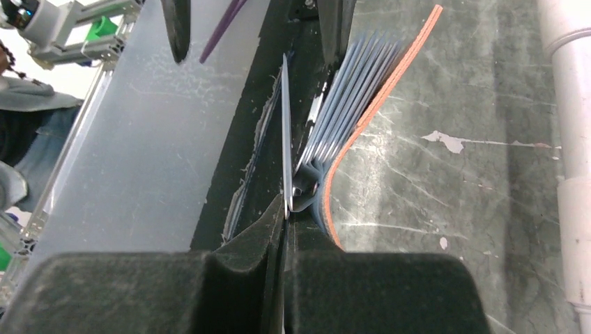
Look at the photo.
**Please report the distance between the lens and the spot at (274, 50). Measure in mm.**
384 millimeters

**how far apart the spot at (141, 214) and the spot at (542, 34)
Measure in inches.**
18.2 inches

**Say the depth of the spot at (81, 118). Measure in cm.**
61.6 centimeters

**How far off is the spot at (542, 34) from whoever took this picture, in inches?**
7.6 inches

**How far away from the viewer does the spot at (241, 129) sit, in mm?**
366 millimeters

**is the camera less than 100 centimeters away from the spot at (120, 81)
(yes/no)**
yes

